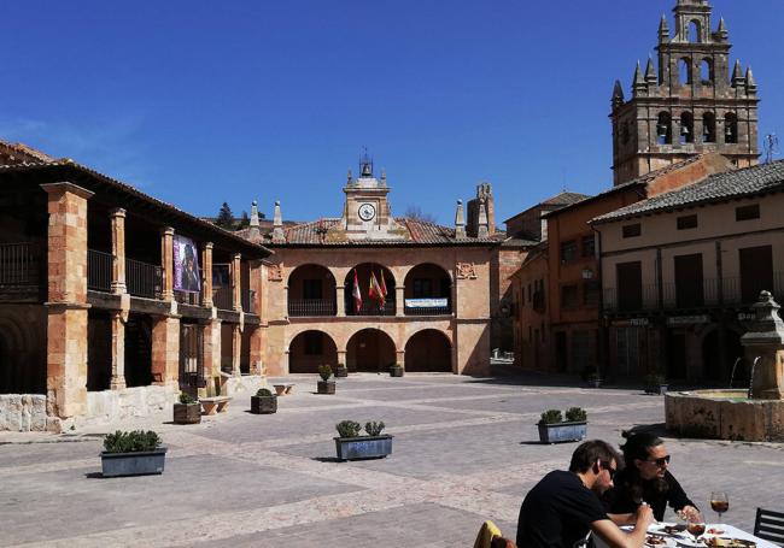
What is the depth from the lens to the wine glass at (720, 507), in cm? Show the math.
Edges: (721, 492), (721, 520)
Physical span parallel to the image plane ~ 22.0 cm
Span in pixels = 520 - 492 = 28 px
Focal length ~ 770 px
Distance = focal length * physical span / span in pixels = 770 * 22.0 / 28 = 605.0 cm
